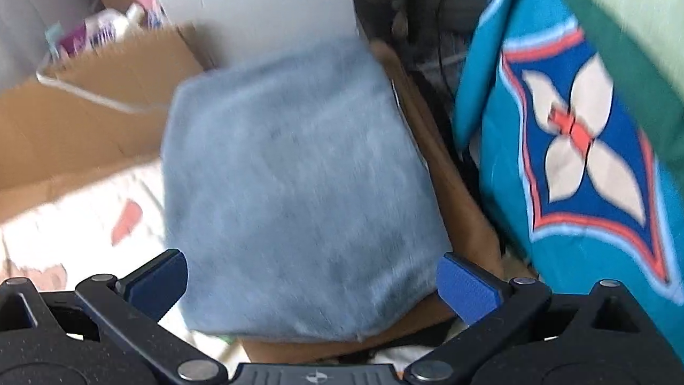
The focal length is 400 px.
The grey garment is roughly 0.25 meters across.
The grey garment appears at a camera distance of 0.34 meters.
